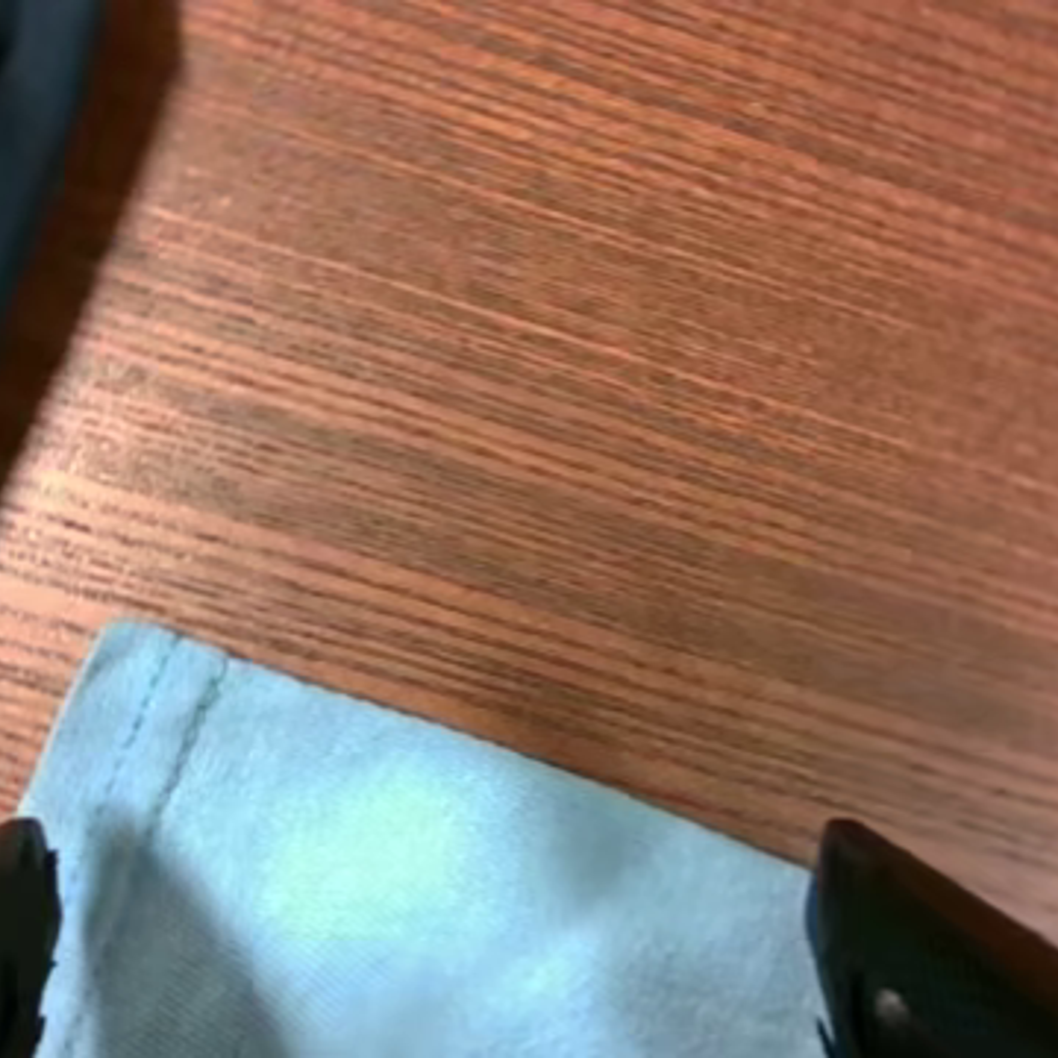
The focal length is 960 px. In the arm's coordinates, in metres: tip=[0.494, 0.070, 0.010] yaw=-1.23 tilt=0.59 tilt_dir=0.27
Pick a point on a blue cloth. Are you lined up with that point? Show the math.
Blue cloth: pixel (360, 886)
Where the gripper would land: (426, 830)
Offset right in the picture ≈ -0.008 m
Offset up in the picture ≈ -0.007 m
Picture right, in the arm's axes = (cos(yaw), sin(yaw)) = (cos(-1.23), sin(-1.23)) = (0.334, -0.942)
Picture up, in the arm's axes = (-sin(yaw), cos(yaw)) = (0.942, 0.334)
Move = offset right · picture right + offset up · picture up = -0.008 · (0.334, -0.942) + (-0.007) · (0.942, 0.334) = (-0.009, 0.005) m
Goal = tip + move = (0.494, 0.070) + (-0.009, 0.005) = (0.485, 0.075) m
Distance to move = √((-0.009)² + 0.005²) = 0.010 m
Lined up (within 0.02 m)? 0.010 < 0.02, so yes
